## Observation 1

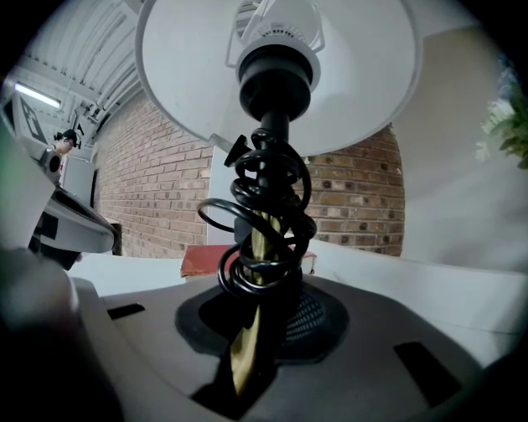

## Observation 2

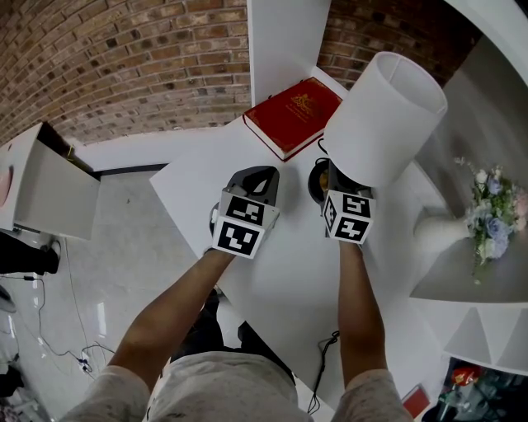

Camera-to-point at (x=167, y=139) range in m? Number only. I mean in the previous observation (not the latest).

0.686

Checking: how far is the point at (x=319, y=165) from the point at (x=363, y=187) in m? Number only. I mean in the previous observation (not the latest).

0.226

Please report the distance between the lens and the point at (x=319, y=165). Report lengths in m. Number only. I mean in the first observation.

0.516

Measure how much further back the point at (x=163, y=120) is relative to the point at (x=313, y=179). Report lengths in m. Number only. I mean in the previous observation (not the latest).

0.189

